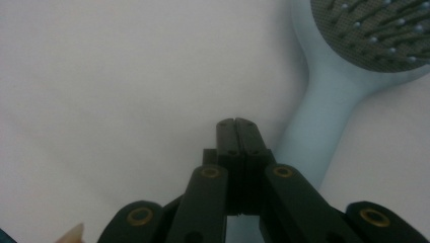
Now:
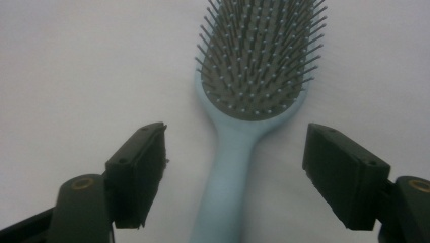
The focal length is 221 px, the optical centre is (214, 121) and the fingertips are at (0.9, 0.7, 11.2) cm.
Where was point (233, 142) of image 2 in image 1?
[337, 94]
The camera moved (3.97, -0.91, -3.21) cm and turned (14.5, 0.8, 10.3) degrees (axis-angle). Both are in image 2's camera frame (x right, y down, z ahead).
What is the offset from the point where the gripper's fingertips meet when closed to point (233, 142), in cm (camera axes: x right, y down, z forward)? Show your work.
In image 1: (337, 94)
Lens distortion: small
With the camera's turn undone = (337, 94) rotated by (-14.5, -0.8, -10.3) degrees = (330, 129)
Parallax in x = 330 - 233 = 97 px
Pixels from centre = 330 - 214 = 116 px
Depth = (focal length · move right - pixels from centre · move ahead) / parallax = (221 · 3.97 - 116 · (-3.21)) / 97 = (877.37 - (-372.36)) / 97 = 1249.73 / 97 = 12.9 cm
Right of the camera = (x - centre x) · depth / focal length = (233 - 214) · 12.9 / 221 = 1.1 cm
Down from the camera = (y - centre y) · depth / focal length = (142 - 121) · 12.9 / 221 = 1.2 cm
Offset = (right, down, depth) - fingertips = (1.1, 1.2, 12.9) - (0.9, 0.7, 11.2) = (0.2, 0.5, 1.7) cm
Between the fingers? maybe
